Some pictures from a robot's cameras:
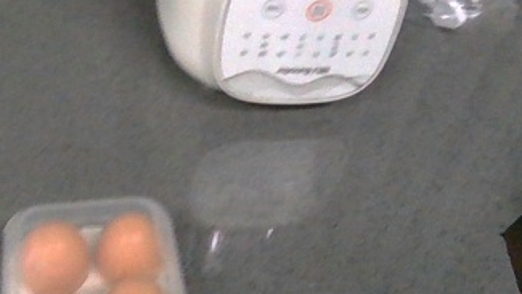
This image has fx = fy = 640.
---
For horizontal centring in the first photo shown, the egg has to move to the right.
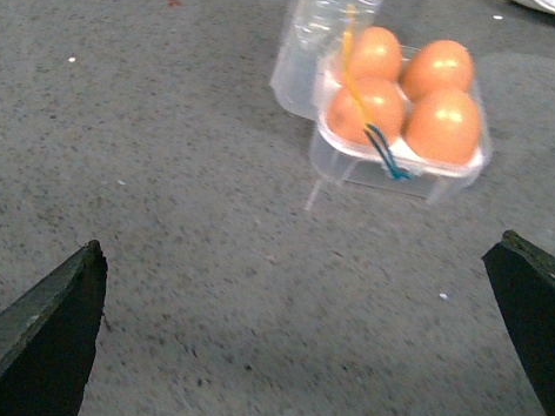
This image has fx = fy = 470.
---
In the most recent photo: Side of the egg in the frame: right.
